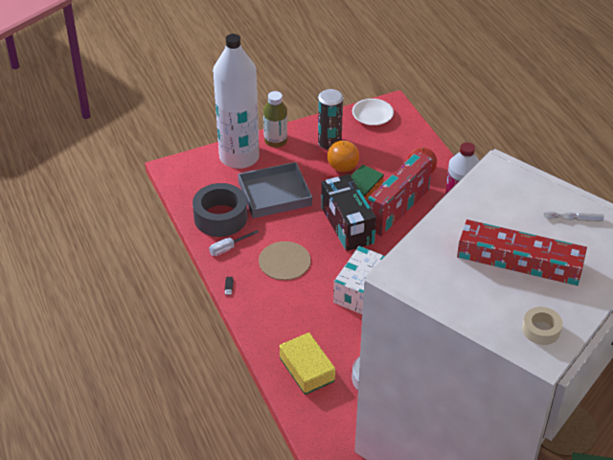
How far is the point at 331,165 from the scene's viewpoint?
7.951 feet

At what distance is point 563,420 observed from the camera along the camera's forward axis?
1611mm

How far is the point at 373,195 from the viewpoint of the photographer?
7.424ft

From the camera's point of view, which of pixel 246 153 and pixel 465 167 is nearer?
pixel 465 167

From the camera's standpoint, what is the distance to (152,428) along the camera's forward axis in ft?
9.141

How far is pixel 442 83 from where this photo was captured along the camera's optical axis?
3.760 m

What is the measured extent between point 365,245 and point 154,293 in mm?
983

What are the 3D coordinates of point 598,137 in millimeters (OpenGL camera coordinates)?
(920, 291, -3567)

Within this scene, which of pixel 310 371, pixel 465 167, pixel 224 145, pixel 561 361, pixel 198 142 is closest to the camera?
pixel 561 361

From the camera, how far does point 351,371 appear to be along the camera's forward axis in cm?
206.5

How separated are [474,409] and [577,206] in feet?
1.172

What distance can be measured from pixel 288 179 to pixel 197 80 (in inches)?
56.68

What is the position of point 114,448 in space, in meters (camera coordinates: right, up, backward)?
(-0.466, -0.529, -2.746)

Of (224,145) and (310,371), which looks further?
(224,145)

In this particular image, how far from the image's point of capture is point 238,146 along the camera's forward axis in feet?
7.907

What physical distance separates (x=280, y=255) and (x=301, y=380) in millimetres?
335

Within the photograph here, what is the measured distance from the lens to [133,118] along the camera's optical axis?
142.92 inches
